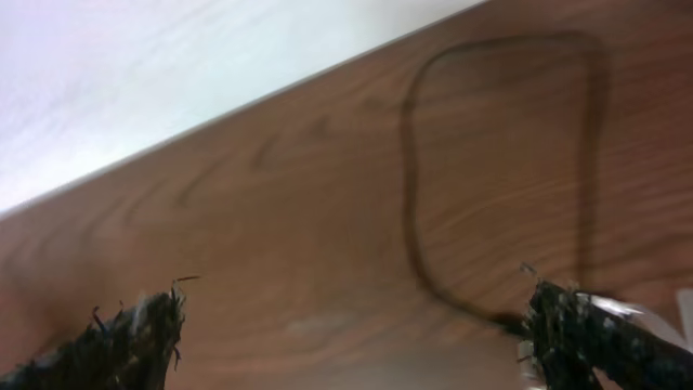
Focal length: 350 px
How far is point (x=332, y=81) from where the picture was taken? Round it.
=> 18 in
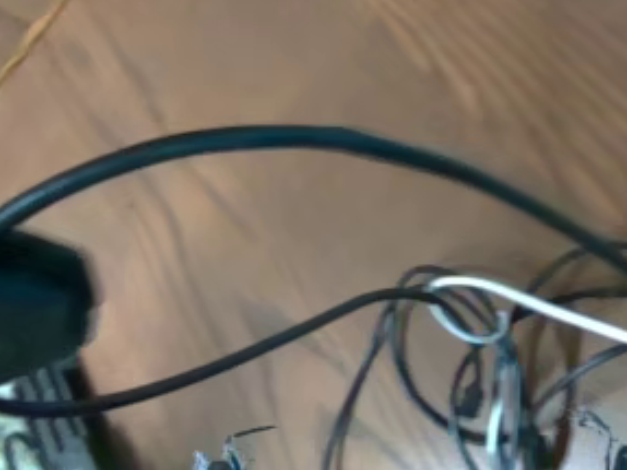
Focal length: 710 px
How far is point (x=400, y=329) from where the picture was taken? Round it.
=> 18 in
